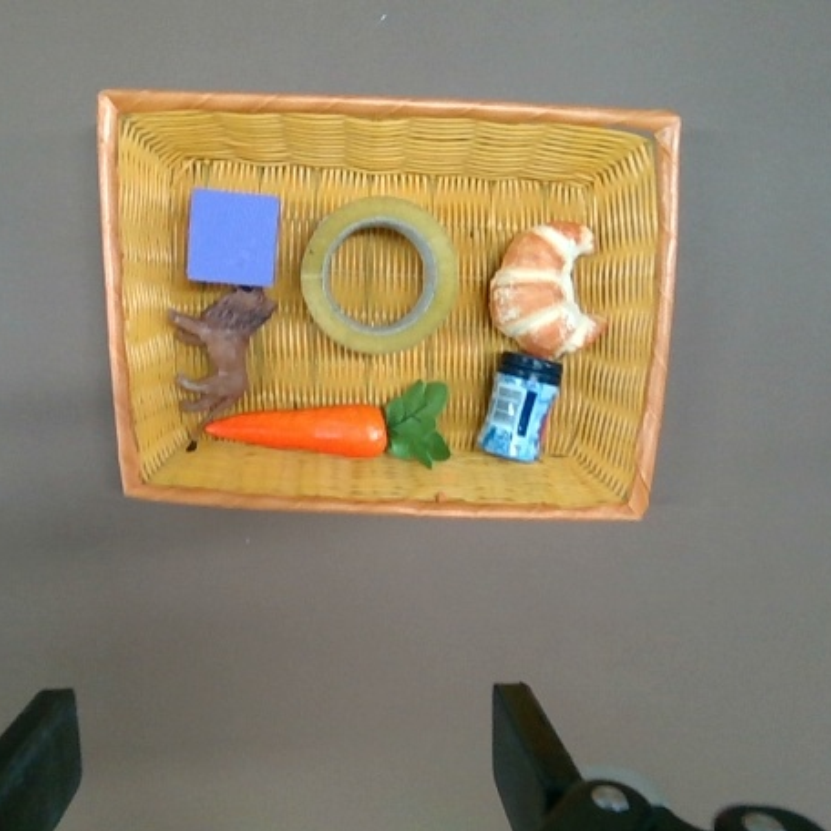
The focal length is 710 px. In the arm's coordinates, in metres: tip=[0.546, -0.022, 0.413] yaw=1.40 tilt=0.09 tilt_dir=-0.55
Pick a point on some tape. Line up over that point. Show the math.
Tape: pixel (396, 214)
Where the gripper would land: (331, 417)
Error right in the picture: about 0.047 m
Error up in the picture: about 0.149 m
Picture right, in the arm's axes = (cos(yaw), sin(yaw)) = (cos(1.40), sin(1.40)) = (0.170, 0.985)
Picture up, in the arm's axes = (-sin(yaw), cos(yaw)) = (-0.985, 0.170)
Move = error right * picture right + error up * picture up = 0.047 * (0.170, 0.985) + 0.149 * (-0.985, 0.170) = (-0.139, 0.072) m
Target = tip + move = (0.546, -0.022) + (-0.139, 0.072) = (0.407, 0.050) m
Length of the move = sqrt((-0.139)^2 + 0.072^2) = 0.157 m
Already lined up (within 0.02 m)? 0.157 >= 0.02, so no
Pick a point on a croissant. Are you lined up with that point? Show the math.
Croissant: pixel (538, 314)
Where the gripper would land: (331, 417)
Error right in the picture: about 0.152 m
Error up in the picture: about 0.079 m
Picture right, in the arm's axes = (cos(yaw), sin(yaw)) = (cos(1.40), sin(1.40)) = (0.170, 0.985)
Picture up, in the arm's axes = (-sin(yaw), cos(yaw)) = (-0.985, 0.170)
Move = error right * picture right + error up * picture up = 0.152 * (0.170, 0.985) + 0.079 * (-0.985, 0.170) = (-0.052, 0.163) m
Target = tip + move = (0.546, -0.022) + (-0.052, 0.163) = (0.494, 0.141) m
Length of the move = sqrt((-0.052)^2 + 0.163^2) = 0.171 m
Lined up (within 0.02 m)? 0.171 >= 0.02, so no
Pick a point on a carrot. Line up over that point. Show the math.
Carrot: pixel (348, 429)
Where the gripper would land: (331, 417)
Error right in the picture: about 0.014 m
Error up in the picture: about -0.009 m
Picture right, in the arm's axes = (cos(yaw), sin(yaw)) = (cos(1.40), sin(1.40)) = (0.170, 0.985)
Picture up, in the arm's axes = (-sin(yaw), cos(yaw)) = (-0.985, 0.170)
Move = error right * picture right + error up * picture up = 0.014 * (0.170, 0.985) + (-0.009) * (-0.985, 0.170) = (0.011, 0.012) m
Target = tip + move = (0.546, -0.022) + (0.011, 0.012) = (0.557, -0.010) m
Length of the move = sqrt(0.011^2 + 0.012^2) = 0.016 m
Already lined up (within 0.02 m)? 0.016 < 0.02, so yes
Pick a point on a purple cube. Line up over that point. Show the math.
Purple cube: pixel (230, 223)
Where the gripper would land: (331, 417)
Error right in the picture: about -0.067 m
Error up in the picture: about 0.143 m
Picture right, in the arm's axes = (cos(yaw), sin(yaw)) = (cos(1.40), sin(1.40)) = (0.170, 0.985)
Picture up, in the arm's axes = (-sin(yaw), cos(yaw)) = (-0.985, 0.170)
Move = error right * picture right + error up * picture up = -0.067 * (0.170, 0.985) + 0.143 * (-0.985, 0.170) = (-0.152, -0.042) m
Target = tip + move = (0.546, -0.022) + (-0.152, -0.042) = (0.394, -0.064) m
Length of the move = sqrt((-0.152)^2 + (-0.042)^2) = 0.158 m
Already lined up (within 0.02 m)? 0.158 >= 0.02, so no
